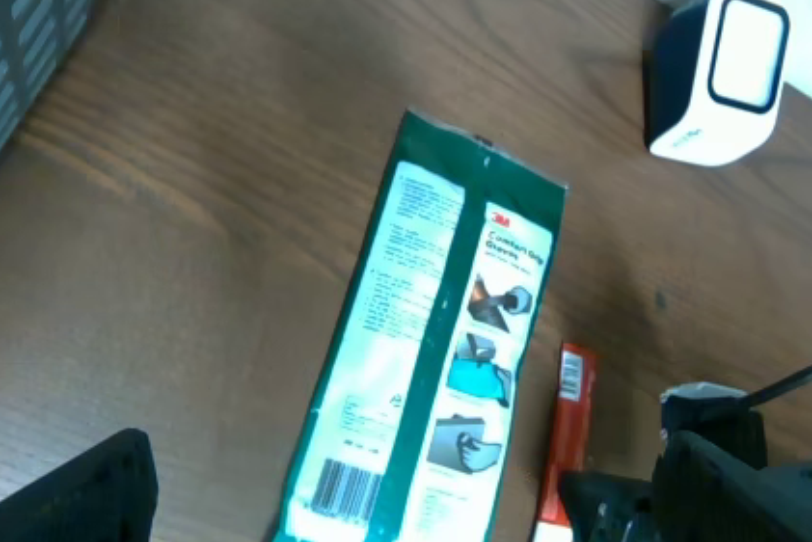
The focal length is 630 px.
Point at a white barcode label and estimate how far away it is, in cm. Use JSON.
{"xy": [346, 492], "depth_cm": 36.6}
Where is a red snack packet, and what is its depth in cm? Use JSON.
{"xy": [577, 361], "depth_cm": 45.3}
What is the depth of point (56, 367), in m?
0.34
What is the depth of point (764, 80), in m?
0.48
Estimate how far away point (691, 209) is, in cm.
52.6
